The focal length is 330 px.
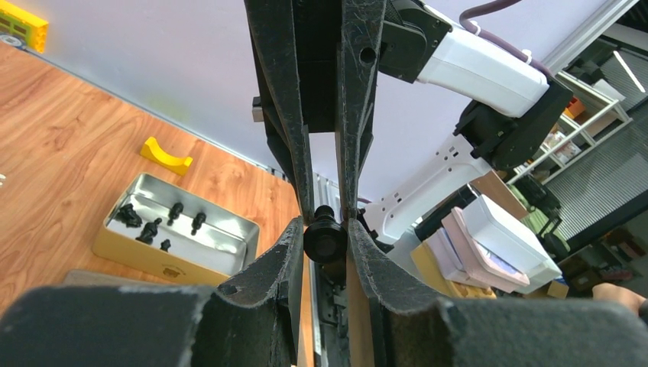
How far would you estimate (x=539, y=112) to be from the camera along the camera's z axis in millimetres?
389

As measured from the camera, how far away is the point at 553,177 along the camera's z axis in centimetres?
424.5

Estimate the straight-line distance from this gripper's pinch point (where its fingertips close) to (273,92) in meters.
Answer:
0.069

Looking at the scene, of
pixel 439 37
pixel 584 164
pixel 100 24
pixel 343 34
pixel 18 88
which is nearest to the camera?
pixel 343 34

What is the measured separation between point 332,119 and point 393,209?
32.7cm

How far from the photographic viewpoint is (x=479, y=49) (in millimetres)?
320

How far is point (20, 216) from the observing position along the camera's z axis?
368mm

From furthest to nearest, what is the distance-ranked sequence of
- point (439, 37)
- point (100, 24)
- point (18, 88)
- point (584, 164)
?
point (584, 164)
point (100, 24)
point (18, 88)
point (439, 37)

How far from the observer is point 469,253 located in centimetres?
72.6

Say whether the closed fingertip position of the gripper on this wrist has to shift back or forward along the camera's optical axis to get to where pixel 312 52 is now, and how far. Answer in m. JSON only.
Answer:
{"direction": "forward", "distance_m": 0.026}

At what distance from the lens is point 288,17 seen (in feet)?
0.498

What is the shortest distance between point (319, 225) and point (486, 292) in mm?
851

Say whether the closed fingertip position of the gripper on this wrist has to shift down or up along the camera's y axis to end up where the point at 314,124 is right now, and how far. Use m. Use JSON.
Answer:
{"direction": "up", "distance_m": 0.057}

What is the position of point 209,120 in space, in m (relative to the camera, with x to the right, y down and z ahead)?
(-0.269, -0.148, 0.737)

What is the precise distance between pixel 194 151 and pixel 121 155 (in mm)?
135

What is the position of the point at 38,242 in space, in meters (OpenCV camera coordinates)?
(-0.322, 0.062, 0.361)

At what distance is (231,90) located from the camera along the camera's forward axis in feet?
2.293

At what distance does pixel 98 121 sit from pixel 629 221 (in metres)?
5.335

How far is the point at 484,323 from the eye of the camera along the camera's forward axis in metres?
0.032

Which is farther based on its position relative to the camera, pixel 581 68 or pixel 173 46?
pixel 581 68

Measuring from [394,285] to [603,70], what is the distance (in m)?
5.196

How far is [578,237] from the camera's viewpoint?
3.947m

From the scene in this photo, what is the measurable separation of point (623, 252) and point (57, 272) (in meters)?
6.519

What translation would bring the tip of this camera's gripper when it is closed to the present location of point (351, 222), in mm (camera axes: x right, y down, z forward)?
(10, -2, -13)

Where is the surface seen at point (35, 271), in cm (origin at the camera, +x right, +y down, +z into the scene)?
(-30.8, 8.9, 34.2)

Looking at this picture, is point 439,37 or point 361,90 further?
point 439,37

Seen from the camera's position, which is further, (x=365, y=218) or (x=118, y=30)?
(x=118, y=30)
